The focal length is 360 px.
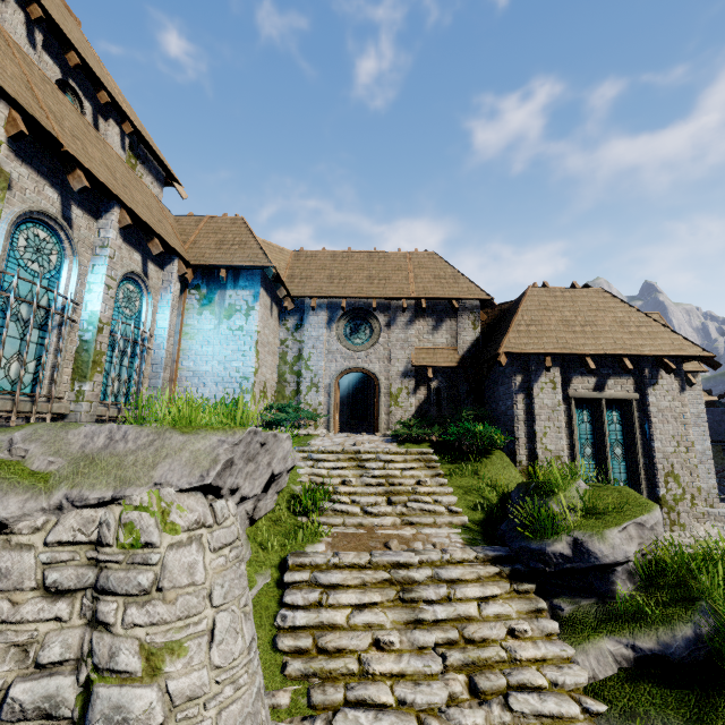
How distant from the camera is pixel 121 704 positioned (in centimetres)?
317

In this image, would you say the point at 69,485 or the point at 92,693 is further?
the point at 69,485

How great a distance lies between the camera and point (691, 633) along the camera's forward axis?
5.57 meters

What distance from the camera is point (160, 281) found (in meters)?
12.1

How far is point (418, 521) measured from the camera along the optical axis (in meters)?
9.05

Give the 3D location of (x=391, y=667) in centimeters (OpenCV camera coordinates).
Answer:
(44, 460, 546)

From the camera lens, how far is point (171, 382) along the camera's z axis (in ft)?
41.2

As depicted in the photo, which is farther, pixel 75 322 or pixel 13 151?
pixel 75 322

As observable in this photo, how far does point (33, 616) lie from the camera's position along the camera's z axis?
345 centimetres

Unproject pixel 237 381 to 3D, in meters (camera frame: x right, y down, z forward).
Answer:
(-4.41, 0.66, 12.76)

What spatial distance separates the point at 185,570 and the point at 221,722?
4.54 feet

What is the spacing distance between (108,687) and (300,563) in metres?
4.10

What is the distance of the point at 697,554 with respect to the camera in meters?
6.48

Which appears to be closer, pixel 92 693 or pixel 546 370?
pixel 92 693

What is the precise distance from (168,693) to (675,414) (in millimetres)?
15140

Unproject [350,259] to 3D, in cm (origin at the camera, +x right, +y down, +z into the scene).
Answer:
(-59, -506, 1791)

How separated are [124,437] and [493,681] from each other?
6355mm

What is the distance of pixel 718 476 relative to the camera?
96.2ft

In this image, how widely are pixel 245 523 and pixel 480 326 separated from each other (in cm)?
1317

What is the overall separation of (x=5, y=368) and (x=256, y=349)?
6763 millimetres

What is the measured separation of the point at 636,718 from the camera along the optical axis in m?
5.04

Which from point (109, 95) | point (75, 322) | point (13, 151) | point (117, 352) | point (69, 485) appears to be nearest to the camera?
point (69, 485)

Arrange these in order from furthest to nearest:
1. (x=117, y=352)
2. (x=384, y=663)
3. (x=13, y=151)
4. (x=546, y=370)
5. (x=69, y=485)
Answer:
(x=546, y=370)
(x=117, y=352)
(x=13, y=151)
(x=384, y=663)
(x=69, y=485)
